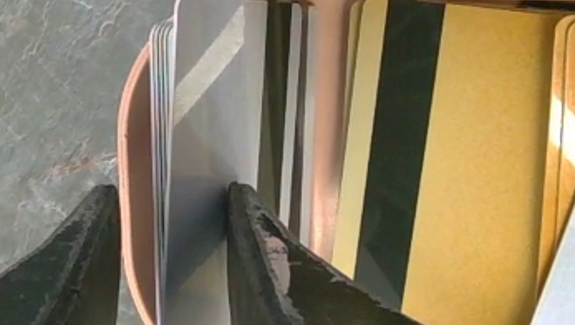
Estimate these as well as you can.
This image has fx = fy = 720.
camera-to-pixel (15, 115) distance (m) ... 0.22
camera depth of pixel (338, 14) (m) ... 0.17
pixel (231, 196) distance to camera (m) ... 0.13
Distance (pixel (380, 103), pixel (499, 155)) (m) ... 0.03
measured depth of pixel (380, 103) (m) ... 0.17
pixel (431, 221) depth estimate (m) ... 0.17
